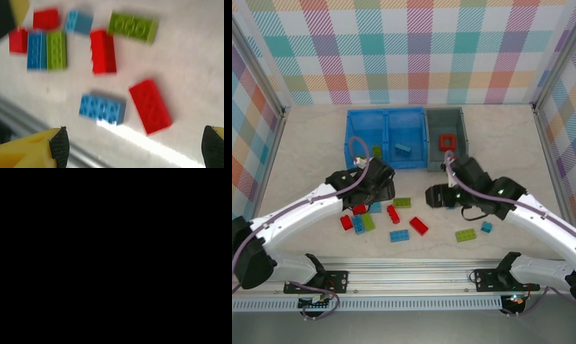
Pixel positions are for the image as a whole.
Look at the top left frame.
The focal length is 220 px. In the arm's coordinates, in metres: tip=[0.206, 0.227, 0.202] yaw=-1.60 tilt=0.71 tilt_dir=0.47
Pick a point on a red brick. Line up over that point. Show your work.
Red brick: pixel (150, 105)
Spot straight below the gripper: (192, 105)
Offset right in the picture ≈ -0.049 m
Offset up in the picture ≈ 0.002 m
Picture right, in the arm's axes = (cos(yaw), sin(yaw)) = (cos(-1.60), sin(-1.60)) = (-0.029, -1.000)
Picture up, in the arm's axes = (-sin(yaw), cos(yaw)) = (1.000, -0.029)
Move = offset right × picture right + offset up × picture up = -0.049 × (-0.029, -1.000) + 0.002 × (1.000, -0.029) = (0.003, 0.049) m
Goal = tip + move = (0.206, 0.227) + (0.003, 0.049) = (0.209, 0.276) m
Length of the move = √(0.003² + 0.049²) = 0.049 m
Lined up before moving (within 0.02 m)? 0.049 ≥ 0.02, so no
